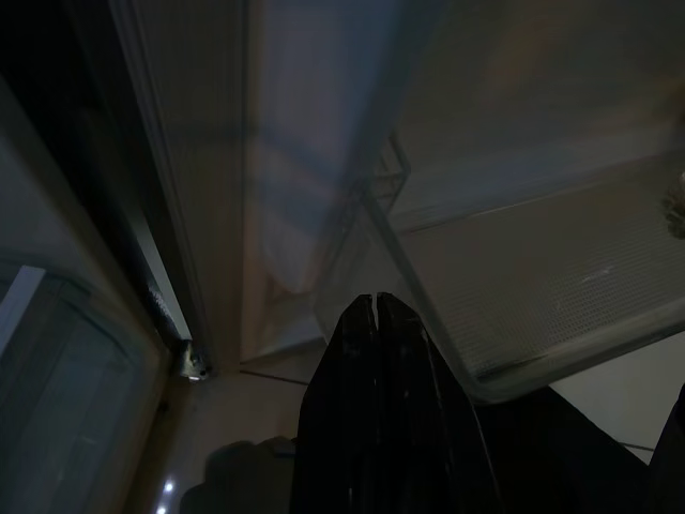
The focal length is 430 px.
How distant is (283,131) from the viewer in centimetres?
16.3

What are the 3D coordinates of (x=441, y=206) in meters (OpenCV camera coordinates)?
(0.069, -0.036, 0.302)

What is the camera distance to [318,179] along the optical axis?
190 mm

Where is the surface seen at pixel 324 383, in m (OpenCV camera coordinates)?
(-0.003, 0.023, 0.078)

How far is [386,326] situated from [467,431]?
0.027 m

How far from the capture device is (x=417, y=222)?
29.9cm

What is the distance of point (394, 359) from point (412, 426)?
1.5cm

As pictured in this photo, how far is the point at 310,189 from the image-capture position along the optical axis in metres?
0.196

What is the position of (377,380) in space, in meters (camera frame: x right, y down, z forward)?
(0.006, 0.022, 0.076)

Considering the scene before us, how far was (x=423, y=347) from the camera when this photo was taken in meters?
0.082

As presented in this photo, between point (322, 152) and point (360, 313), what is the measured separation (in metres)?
0.100

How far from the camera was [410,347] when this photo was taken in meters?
0.081

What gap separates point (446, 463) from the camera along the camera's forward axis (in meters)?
0.062

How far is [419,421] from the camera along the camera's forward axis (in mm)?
67

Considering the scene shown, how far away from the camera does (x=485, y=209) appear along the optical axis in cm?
31.6
